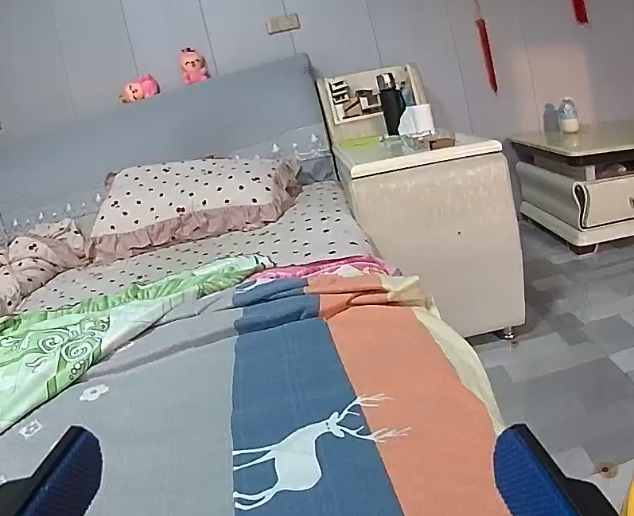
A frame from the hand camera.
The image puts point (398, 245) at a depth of 1.35 m.
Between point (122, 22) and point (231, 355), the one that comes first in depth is point (231, 355).
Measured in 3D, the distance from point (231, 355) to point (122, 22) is 2.24 m.
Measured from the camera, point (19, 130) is 2.33 m away.
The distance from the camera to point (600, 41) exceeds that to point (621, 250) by 0.37 m.
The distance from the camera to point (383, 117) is 2.09 m.
